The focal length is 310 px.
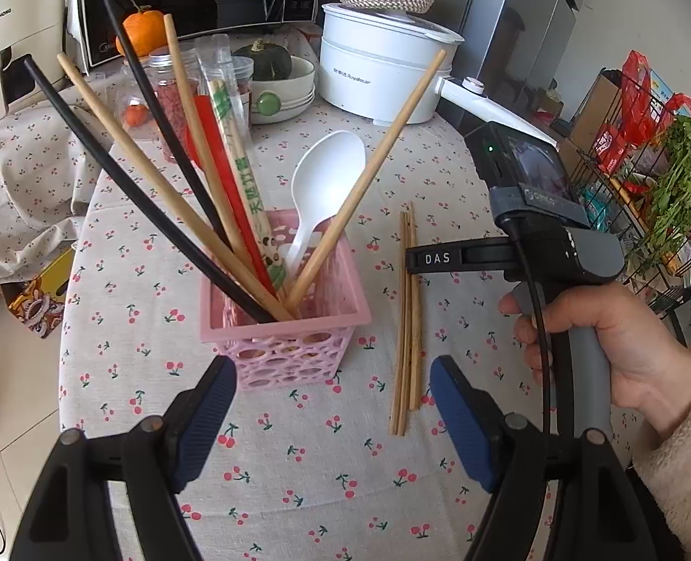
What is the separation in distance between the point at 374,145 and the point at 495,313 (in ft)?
0.92

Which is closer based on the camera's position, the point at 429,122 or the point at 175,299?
the point at 175,299

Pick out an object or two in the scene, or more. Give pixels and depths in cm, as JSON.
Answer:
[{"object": "pink basket", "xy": [291, 336], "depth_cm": 13.9}]

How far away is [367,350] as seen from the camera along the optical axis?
0.23 m

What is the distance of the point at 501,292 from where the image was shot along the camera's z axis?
296mm

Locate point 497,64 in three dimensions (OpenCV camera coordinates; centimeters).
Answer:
(34.3, -47.4, 49.6)

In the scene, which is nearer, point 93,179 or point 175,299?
point 175,299

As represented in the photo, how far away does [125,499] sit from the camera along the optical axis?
0.13 m

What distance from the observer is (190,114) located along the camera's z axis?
4.71 inches

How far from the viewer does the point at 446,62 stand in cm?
36.6

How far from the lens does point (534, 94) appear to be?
32.05 inches

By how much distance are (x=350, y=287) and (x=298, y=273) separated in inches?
1.59

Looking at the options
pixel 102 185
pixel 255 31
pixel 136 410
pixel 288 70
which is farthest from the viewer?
pixel 255 31

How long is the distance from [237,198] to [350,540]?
222 mm

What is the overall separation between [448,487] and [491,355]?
12.2cm

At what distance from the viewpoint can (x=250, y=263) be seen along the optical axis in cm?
16.4

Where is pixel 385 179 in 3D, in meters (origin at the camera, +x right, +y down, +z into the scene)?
(0.051, -0.125, 0.368)

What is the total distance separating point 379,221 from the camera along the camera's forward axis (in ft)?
1.06
